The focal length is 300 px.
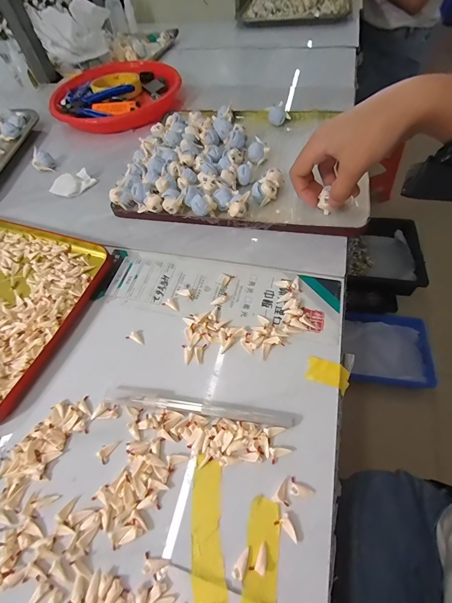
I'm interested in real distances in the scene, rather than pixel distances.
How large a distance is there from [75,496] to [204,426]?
0.101 meters

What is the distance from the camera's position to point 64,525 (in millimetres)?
202

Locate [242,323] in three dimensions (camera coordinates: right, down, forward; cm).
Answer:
(1.5, 2.1, 27.8)

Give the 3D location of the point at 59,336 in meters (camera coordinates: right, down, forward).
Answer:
(-0.156, 0.033, 0.283)

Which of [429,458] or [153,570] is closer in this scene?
[153,570]

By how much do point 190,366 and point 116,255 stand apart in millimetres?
163

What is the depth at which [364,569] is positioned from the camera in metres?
0.306

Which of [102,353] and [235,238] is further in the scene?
[235,238]

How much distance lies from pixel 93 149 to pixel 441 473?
1.132 meters

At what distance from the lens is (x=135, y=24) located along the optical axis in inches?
29.32

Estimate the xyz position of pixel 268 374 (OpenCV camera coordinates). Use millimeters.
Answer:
(35, 61, 249)

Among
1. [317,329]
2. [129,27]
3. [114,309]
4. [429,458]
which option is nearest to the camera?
[317,329]

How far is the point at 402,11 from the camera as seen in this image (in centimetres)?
85.0

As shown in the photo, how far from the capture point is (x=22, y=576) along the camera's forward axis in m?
0.189

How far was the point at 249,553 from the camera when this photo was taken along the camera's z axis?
0.618 ft

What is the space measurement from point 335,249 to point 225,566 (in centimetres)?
28.0

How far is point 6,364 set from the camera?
0.267 metres

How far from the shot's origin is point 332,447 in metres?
0.219

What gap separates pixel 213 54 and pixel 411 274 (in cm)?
88.8

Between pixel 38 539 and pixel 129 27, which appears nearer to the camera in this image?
pixel 38 539

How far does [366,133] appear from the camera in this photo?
255 mm

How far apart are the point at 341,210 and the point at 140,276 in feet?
0.774

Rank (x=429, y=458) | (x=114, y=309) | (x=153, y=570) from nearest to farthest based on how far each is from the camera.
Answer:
(x=153, y=570)
(x=114, y=309)
(x=429, y=458)
